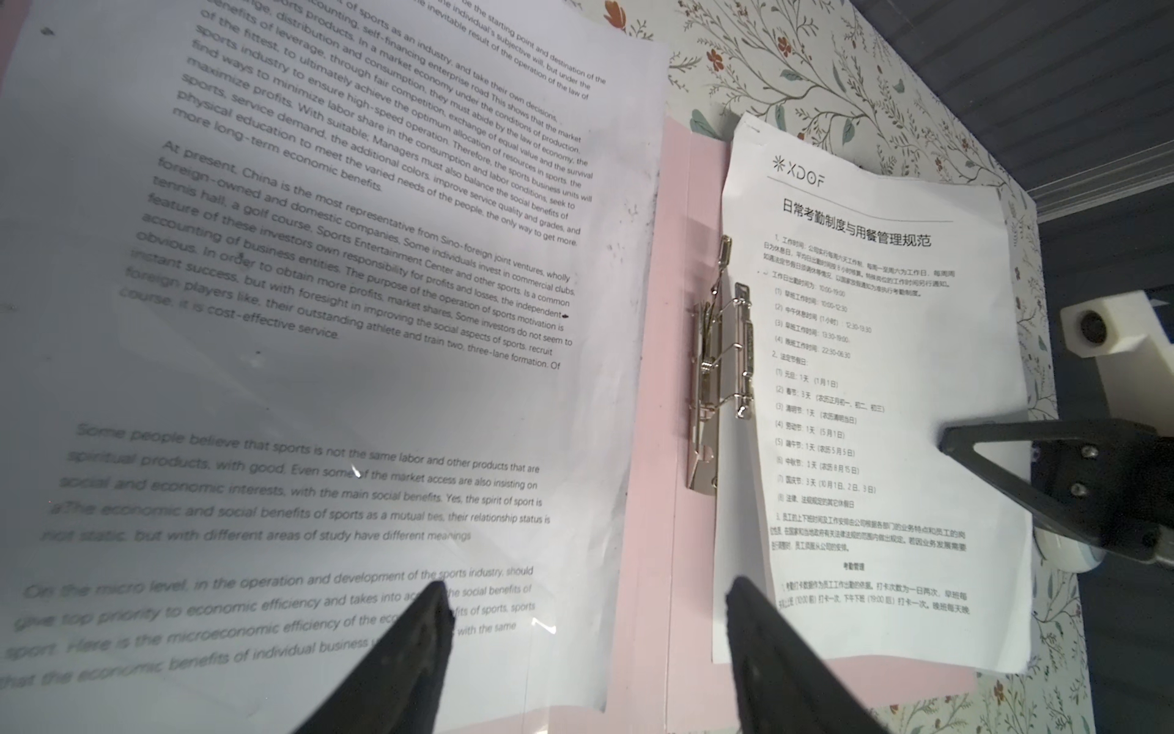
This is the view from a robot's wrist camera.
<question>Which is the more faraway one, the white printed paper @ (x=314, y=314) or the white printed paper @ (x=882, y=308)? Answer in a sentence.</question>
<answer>Between the white printed paper @ (x=314, y=314) and the white printed paper @ (x=882, y=308), the one lying at greater depth is the white printed paper @ (x=882, y=308).</answer>
